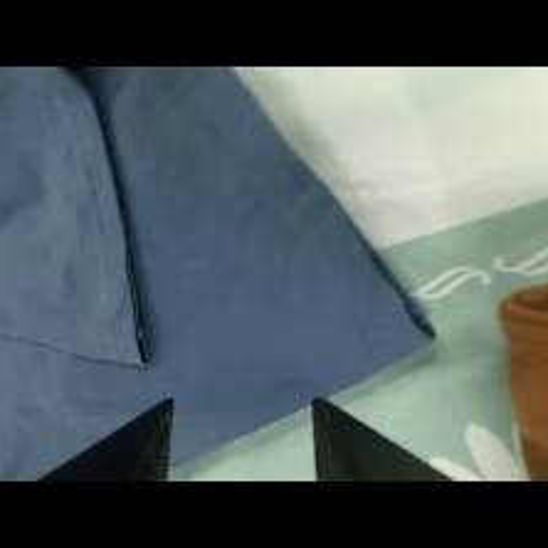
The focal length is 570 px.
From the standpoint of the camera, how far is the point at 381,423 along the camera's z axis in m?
0.248

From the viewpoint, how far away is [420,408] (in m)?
0.237

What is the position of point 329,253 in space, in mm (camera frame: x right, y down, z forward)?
(23, -9, 236)

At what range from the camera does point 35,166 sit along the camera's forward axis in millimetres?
304

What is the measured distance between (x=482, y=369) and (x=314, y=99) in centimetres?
12.1

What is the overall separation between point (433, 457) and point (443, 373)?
4.0cm

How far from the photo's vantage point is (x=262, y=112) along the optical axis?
0.233m

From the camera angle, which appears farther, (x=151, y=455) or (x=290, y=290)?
(x=290, y=290)

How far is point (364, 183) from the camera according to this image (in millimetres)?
221

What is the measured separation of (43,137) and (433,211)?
203 millimetres

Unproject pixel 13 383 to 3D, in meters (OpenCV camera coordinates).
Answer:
(-0.181, 0.076, 0.381)

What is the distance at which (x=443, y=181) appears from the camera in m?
0.207

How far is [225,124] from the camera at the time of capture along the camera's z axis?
24.2 cm

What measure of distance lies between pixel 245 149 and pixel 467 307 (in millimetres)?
109

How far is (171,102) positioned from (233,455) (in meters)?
0.181

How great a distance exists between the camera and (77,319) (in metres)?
0.327

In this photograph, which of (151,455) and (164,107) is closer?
(151,455)

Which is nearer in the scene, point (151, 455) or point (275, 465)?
point (151, 455)

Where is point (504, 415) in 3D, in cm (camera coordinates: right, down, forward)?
(8.8, 5.4, 22.0)

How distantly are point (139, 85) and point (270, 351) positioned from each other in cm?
13.5

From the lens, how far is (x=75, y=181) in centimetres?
29.3
